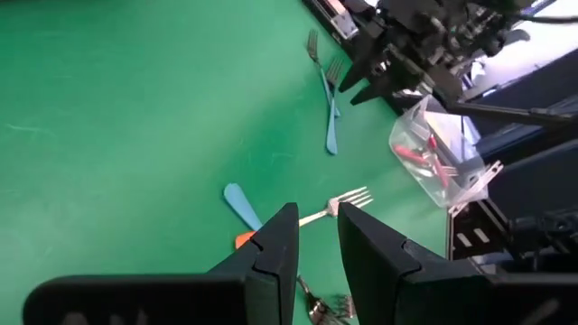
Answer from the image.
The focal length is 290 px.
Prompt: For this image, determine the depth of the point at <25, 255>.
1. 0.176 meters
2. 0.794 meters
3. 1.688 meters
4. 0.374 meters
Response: 1. 0.176 meters

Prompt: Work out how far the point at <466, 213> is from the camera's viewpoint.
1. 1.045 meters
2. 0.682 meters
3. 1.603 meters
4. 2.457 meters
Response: 2. 0.682 meters

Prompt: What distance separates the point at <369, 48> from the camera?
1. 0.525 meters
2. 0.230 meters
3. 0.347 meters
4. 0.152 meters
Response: 3. 0.347 meters

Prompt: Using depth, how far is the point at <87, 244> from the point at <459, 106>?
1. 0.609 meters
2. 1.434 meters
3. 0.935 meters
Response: 1. 0.609 meters

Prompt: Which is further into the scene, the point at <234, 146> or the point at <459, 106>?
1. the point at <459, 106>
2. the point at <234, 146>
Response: 1. the point at <459, 106>

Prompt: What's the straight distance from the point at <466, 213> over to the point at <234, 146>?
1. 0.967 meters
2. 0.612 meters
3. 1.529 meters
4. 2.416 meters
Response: 2. 0.612 meters

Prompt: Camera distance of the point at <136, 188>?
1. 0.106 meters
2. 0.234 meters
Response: 2. 0.234 meters

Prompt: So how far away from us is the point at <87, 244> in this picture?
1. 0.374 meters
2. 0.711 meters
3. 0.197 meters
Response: 3. 0.197 meters

